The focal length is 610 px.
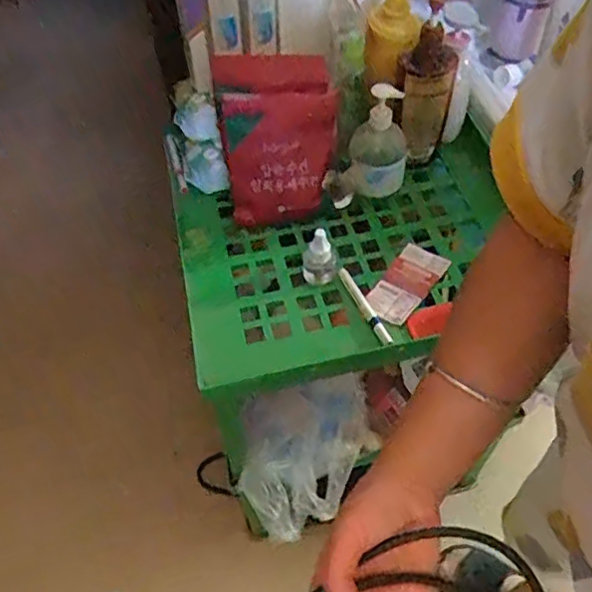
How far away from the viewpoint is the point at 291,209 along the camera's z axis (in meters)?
0.862

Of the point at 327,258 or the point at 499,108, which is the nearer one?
the point at 327,258

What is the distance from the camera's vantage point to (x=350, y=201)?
888mm

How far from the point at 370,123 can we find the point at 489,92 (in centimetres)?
21.1

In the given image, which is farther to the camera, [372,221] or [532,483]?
[372,221]

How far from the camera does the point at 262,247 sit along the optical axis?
2.802 feet

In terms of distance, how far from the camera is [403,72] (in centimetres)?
81.9

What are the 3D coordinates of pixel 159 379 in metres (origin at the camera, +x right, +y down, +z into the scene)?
(-0.277, 0.170, 1.245)

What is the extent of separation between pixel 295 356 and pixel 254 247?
18.8 centimetres

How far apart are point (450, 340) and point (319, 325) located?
1.142 ft

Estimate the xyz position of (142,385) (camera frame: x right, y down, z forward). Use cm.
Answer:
(-30.6, 17.9, 122.7)

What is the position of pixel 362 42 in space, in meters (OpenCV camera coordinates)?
(0.092, -0.350, 0.837)

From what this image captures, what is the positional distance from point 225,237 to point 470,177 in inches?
14.67

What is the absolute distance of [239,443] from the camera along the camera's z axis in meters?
0.916

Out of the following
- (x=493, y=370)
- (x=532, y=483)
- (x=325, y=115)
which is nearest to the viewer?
(x=493, y=370)

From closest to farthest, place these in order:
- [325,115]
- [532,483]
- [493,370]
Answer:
[493,370] < [532,483] < [325,115]

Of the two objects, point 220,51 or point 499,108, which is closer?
point 220,51

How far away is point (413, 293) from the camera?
802 millimetres

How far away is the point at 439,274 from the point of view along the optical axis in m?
0.813

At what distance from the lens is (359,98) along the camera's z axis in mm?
855

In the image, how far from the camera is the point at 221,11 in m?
0.786

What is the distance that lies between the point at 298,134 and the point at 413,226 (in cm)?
20.7

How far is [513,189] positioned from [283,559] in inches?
44.55
